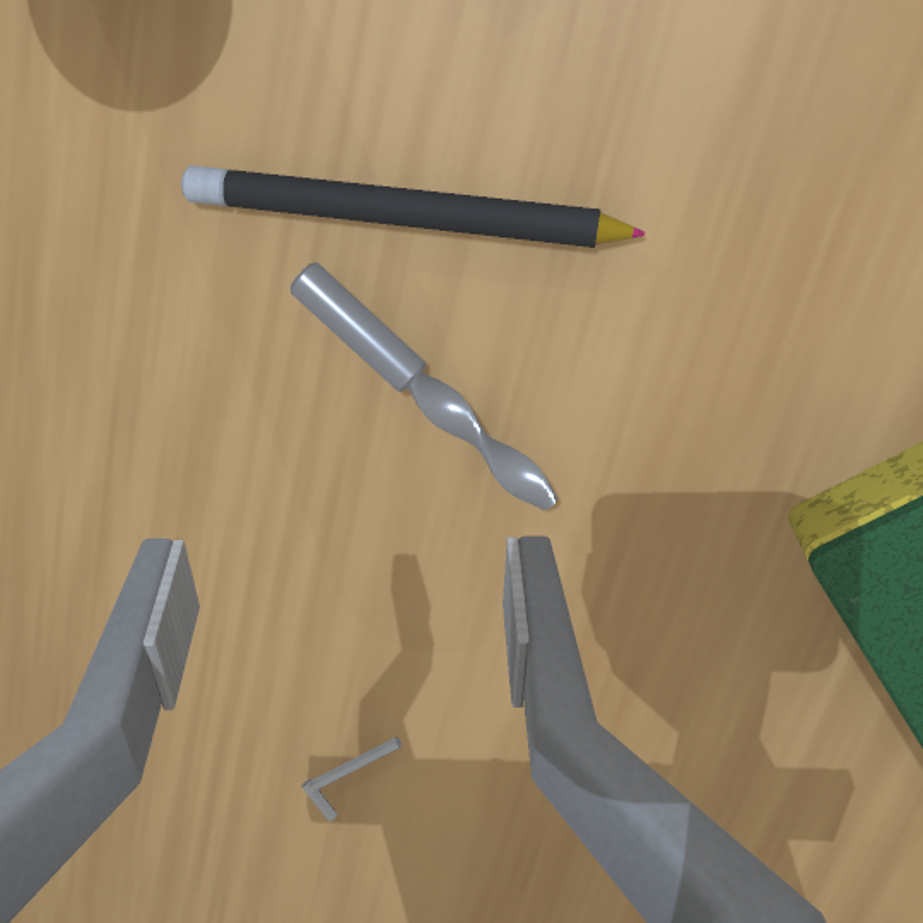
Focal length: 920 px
sideways offset of the drill bit from fingertips = right by 0.8 cm
L/R offset from the jaws to the pen = right by 0.5 cm
sideways offset of the hex key from fingertips = left by 1.4 cm
